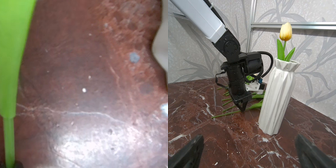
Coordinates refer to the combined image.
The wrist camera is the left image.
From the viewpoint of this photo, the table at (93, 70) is 0.099 m away.
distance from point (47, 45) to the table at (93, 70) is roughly 0.025 m
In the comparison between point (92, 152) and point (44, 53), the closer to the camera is point (44, 53).
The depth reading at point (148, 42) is 0.106 m.
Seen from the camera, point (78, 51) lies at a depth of 0.094 m.
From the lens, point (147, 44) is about 0.106 m away.
